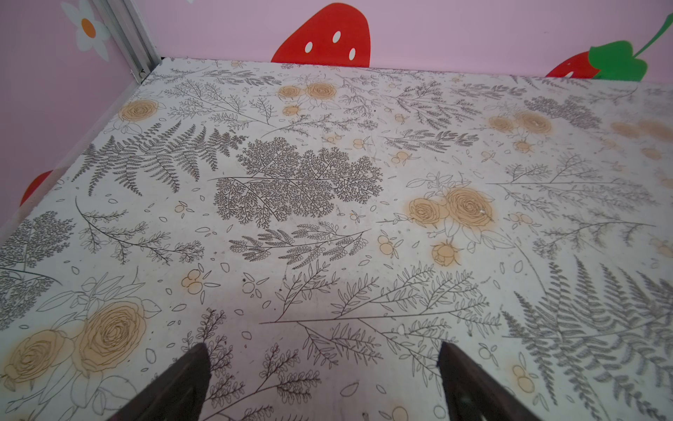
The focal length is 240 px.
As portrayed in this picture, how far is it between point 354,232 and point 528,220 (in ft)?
0.50

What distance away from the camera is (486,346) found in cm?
15.0

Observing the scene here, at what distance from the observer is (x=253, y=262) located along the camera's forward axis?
0.18 m

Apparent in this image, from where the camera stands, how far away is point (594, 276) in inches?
6.97

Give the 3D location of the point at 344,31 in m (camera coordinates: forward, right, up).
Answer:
(0.348, 0.027, 0.262)

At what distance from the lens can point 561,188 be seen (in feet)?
0.74

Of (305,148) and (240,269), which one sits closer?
(240,269)

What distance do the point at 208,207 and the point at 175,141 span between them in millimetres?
102

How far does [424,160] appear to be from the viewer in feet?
0.79

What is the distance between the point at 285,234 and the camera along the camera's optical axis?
7.52 inches

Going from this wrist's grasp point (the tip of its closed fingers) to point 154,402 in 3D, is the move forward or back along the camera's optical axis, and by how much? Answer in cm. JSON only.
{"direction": "back", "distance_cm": 3.0}

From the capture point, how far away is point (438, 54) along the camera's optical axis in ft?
1.20

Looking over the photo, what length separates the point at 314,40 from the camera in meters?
0.36

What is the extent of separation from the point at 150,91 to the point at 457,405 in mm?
417

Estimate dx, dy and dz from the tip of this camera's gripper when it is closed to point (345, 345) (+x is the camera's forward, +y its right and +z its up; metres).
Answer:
(0.054, 0.013, -0.022)

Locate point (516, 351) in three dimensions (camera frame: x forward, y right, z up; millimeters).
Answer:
(149, 121, -77)

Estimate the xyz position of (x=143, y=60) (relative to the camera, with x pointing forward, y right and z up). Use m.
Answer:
(0.363, -0.282, 0.232)

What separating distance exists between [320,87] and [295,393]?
0.32m

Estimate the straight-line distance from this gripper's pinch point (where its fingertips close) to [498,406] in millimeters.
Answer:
57

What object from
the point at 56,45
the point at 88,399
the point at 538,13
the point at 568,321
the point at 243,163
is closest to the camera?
the point at 88,399

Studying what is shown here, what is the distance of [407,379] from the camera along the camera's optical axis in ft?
0.46

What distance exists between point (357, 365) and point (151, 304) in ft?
0.47

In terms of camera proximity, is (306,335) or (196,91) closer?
(306,335)

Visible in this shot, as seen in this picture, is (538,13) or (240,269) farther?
(538,13)

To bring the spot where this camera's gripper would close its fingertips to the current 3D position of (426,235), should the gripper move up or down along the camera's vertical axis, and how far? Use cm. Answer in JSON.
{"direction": "up", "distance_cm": 4.0}

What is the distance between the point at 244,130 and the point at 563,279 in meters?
0.31

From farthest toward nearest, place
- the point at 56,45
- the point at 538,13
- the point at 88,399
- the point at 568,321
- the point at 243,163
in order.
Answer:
the point at 538,13, the point at 56,45, the point at 243,163, the point at 568,321, the point at 88,399
